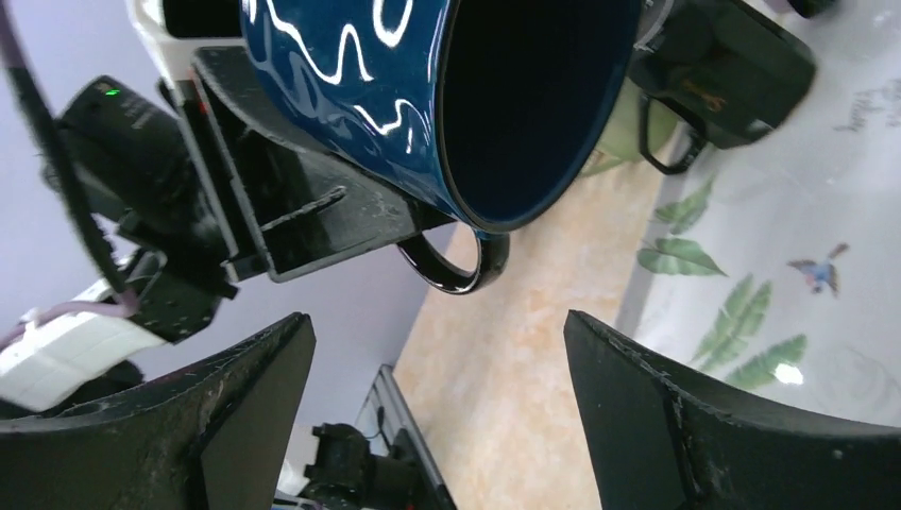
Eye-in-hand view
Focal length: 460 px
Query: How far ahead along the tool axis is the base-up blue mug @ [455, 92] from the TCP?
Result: 2.7 inches
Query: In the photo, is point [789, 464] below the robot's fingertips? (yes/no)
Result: yes
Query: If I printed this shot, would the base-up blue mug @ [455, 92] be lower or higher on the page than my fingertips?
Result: higher
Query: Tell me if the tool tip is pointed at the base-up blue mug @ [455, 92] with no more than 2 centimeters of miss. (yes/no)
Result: no
